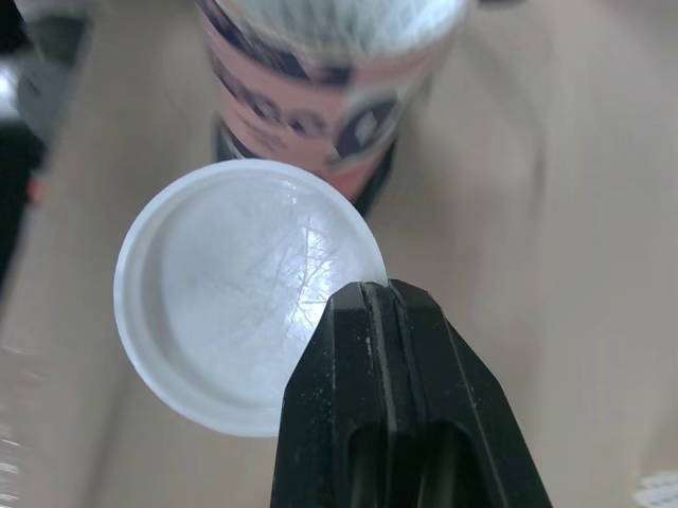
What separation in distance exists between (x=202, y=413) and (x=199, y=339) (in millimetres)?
18

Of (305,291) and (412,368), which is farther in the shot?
(305,291)

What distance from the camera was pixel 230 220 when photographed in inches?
4.23

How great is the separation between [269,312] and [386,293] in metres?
0.042

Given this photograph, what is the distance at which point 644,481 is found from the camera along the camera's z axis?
8.11 inches

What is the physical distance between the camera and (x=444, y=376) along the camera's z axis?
61 millimetres

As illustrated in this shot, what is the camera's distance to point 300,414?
58mm

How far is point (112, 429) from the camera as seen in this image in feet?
0.579

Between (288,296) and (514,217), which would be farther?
(514,217)

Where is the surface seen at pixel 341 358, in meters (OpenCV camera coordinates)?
(0.000, 0.015, 0.063)

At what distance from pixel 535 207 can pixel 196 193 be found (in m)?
0.198

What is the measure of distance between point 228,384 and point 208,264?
32mm

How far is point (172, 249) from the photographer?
106 millimetres

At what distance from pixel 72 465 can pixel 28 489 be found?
0.059 feet

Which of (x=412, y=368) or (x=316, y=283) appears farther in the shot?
(x=316, y=283)

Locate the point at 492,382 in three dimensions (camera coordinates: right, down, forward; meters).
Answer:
(0.023, 0.019, 0.062)

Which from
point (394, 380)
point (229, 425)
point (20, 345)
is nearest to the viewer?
point (394, 380)

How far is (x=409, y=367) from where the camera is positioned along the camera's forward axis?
0.205ft

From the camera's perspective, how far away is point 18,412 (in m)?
0.175

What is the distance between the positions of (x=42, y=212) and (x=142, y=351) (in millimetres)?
143

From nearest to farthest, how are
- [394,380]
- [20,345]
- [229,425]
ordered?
1. [394,380]
2. [229,425]
3. [20,345]

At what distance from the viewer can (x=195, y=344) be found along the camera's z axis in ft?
0.353

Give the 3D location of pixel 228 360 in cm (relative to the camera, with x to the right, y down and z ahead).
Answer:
(-2.9, 2.7, 10.9)
